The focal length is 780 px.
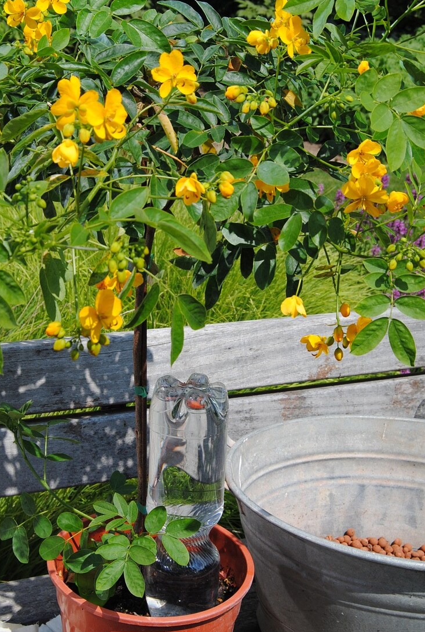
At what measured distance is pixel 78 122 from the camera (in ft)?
2.44

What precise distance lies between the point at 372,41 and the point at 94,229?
475 mm

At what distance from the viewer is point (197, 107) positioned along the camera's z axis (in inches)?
34.8

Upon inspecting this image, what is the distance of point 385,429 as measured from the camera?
60.2 inches

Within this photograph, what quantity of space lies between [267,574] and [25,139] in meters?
0.82

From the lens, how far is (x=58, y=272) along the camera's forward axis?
0.86 meters

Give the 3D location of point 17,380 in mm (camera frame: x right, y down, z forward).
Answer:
(-359, 120, 1428)

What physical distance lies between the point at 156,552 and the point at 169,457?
14 cm

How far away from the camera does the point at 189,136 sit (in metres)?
0.93

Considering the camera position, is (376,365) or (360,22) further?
(360,22)

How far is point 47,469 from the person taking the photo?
1.49m

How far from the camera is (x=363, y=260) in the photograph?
105 cm

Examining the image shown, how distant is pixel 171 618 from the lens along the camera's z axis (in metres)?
1.05

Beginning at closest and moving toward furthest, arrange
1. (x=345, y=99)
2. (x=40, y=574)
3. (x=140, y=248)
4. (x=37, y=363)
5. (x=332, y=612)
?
(x=140, y=248), (x=345, y=99), (x=332, y=612), (x=37, y=363), (x=40, y=574)

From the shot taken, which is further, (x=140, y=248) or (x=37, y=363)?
(x=37, y=363)

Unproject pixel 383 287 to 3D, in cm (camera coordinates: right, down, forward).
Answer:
(22, -4, 100)

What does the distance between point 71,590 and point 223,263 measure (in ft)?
1.73

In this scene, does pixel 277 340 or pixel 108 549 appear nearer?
pixel 108 549

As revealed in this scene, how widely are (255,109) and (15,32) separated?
1.26 ft

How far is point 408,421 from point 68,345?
0.91 metres

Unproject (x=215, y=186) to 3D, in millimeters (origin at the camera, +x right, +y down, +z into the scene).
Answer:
(3, -138, 833)

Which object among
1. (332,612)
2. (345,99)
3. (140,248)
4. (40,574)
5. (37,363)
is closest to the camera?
(140,248)

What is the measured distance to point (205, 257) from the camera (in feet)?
2.28
